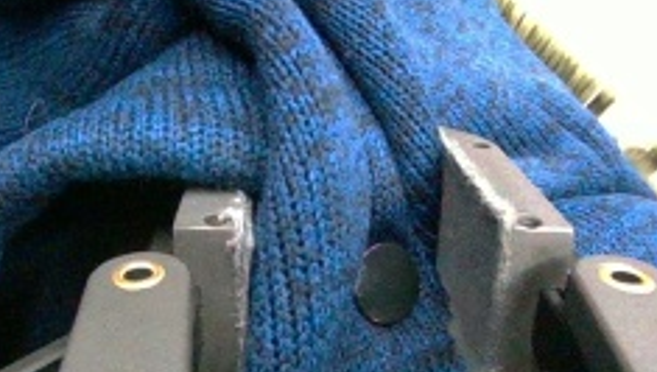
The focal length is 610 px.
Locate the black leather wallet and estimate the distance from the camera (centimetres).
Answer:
not in the image
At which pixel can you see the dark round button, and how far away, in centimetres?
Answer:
(384,281), 9.3 cm
